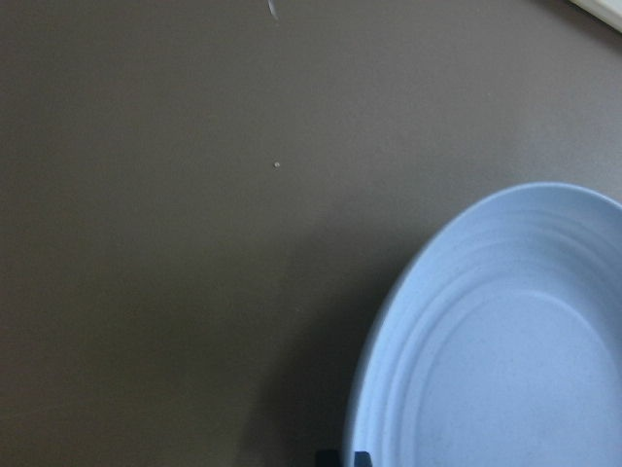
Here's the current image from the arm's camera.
### When you look at this photo, can you tell me which of the two, the surface at (31, 196) or the surface at (571, 263), is positioned farther away from the camera that took it? Tell me briefly.
The surface at (571, 263) is the farther one.

### When you look at this photo, can you tell me which of the two, the surface at (320, 211) or the surface at (26, 429), is positioned farther away from the camera that took it? Tell me briefly.
The surface at (320, 211) is the farther one.

### When you look at this photo, can you tell me which of the two, the surface at (534, 361) or the surface at (58, 315), is positioned farther away from the camera that took it? Tell me briefly.
The surface at (534, 361) is the farther one.

### Estimate, in the real 3D scene, the distance from the surface at (58, 315) to the surface at (320, 211). I need it in millimeters. Tell me briefly.
It's about 107 mm.

### How far away from the viewer does the surface at (480, 299) sit (millimeters)? Tell me briefly.
About 205 mm from the camera.

### Straight-line distance, the surface at (480, 299) to the surface at (571, 263) (millimeters)? Tell me briefly.
It comes to 55 mm.

